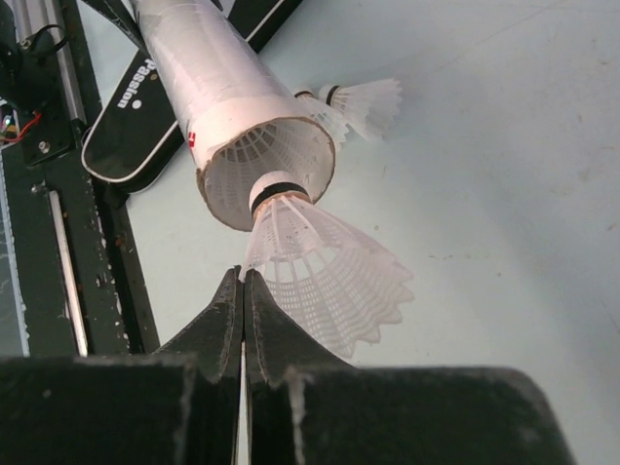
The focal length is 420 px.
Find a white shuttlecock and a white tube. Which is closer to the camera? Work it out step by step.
White shuttlecock: pixel (367, 103), depth ~ 39.5 cm
White tube: pixel (249, 129), depth ~ 17.9 cm
Comparison: 17.9 < 39.5
Answer: white tube
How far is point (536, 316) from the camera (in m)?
0.359
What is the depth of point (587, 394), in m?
0.337
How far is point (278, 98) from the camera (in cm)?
19.4
